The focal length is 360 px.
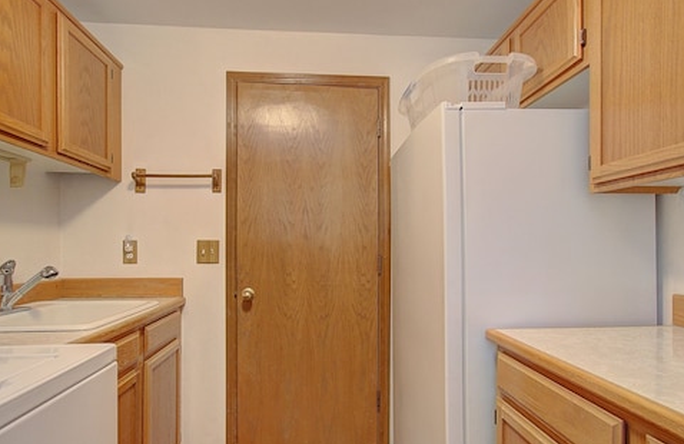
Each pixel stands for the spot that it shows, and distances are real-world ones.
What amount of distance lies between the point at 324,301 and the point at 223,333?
1.87ft

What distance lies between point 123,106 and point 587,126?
2.14 metres

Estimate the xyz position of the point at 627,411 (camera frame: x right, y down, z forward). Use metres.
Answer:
(0.53, 0.36, 0.65)

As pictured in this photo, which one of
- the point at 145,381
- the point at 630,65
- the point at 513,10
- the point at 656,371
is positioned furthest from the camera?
the point at 513,10

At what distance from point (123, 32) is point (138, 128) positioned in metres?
0.52

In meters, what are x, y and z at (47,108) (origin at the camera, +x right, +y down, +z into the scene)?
(-1.13, -0.43, 1.43)

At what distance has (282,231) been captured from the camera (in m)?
1.97

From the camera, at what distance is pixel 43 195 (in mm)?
1838

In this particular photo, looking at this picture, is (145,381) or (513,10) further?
(513,10)

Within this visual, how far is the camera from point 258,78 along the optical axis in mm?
2041

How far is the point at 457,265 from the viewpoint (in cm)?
114

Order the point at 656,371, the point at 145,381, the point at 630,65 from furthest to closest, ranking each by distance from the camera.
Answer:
1. the point at 145,381
2. the point at 630,65
3. the point at 656,371

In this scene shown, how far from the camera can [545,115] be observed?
1208 millimetres

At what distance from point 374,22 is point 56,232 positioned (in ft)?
6.60

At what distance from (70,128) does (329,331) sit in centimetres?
151

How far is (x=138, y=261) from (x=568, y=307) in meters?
1.99

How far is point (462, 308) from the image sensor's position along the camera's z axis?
44.5 inches

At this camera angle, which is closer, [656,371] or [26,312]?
[656,371]

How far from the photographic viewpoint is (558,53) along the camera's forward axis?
1345 mm

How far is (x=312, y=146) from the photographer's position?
203cm

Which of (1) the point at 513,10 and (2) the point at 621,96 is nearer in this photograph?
(2) the point at 621,96

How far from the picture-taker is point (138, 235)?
1.94 m

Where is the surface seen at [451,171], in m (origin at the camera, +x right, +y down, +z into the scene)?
(0.35, -0.16, 1.16)
